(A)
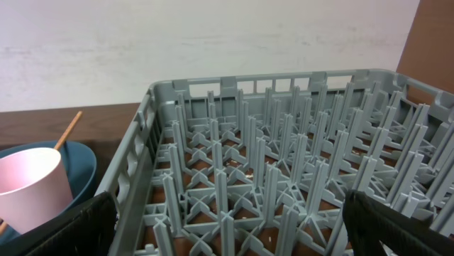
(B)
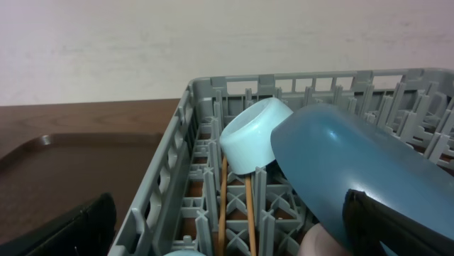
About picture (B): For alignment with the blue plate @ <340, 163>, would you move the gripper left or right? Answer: right
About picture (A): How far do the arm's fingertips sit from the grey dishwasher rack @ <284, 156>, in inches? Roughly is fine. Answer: 11
